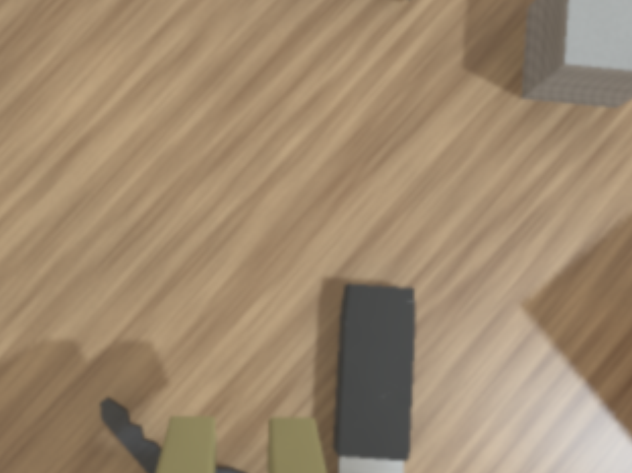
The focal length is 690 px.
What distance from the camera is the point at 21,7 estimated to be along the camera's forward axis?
0.162 m

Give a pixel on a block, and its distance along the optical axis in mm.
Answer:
(600, 33), 150 mm

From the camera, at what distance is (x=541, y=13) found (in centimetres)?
16.5

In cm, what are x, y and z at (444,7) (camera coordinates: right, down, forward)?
(3.0, -5.6, 17.2)

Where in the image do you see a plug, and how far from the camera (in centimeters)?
[374, 390], 15.2 centimeters

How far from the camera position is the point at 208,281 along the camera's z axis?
159mm

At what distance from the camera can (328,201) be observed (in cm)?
16.4

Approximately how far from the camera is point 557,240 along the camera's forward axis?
6.61 inches

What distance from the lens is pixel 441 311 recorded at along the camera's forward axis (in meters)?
0.163

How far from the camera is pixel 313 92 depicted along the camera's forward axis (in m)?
0.167

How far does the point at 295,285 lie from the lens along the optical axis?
161mm
